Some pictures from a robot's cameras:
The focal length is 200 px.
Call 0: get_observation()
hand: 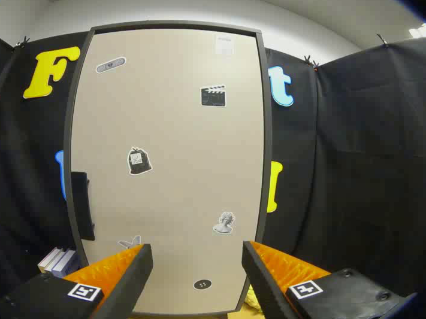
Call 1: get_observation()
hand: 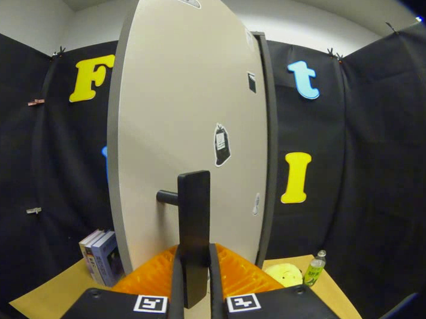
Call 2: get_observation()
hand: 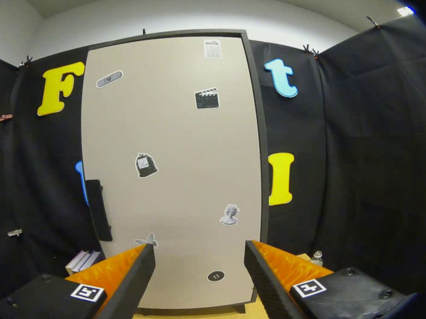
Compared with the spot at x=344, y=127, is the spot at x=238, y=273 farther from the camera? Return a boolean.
False

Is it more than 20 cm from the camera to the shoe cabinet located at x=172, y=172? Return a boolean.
True

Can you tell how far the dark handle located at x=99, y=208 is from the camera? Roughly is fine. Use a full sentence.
Judging by eye, the dark handle located at x=99, y=208 is 35 cm from the camera.

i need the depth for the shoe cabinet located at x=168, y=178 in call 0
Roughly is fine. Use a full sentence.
The distance between the lens and the shoe cabinet located at x=168, y=178 in call 0 is 31 cm.

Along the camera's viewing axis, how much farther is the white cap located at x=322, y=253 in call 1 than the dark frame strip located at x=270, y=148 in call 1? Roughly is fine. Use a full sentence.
Subtracting the depth of the dark frame strip located at x=270, y=148 in call 1 from that of the white cap located at x=322, y=253 in call 1 gives 14 cm.

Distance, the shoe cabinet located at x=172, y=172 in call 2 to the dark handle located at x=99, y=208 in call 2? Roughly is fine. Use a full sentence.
The 3D distance between the shoe cabinet located at x=172, y=172 in call 2 and the dark handle located at x=99, y=208 in call 2 comes to 18 cm.

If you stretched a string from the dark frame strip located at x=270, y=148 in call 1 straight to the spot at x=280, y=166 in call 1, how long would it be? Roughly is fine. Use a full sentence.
The distance of the dark frame strip located at x=270, y=148 in call 1 from the spot at x=280, y=166 in call 1 is about 59 cm.

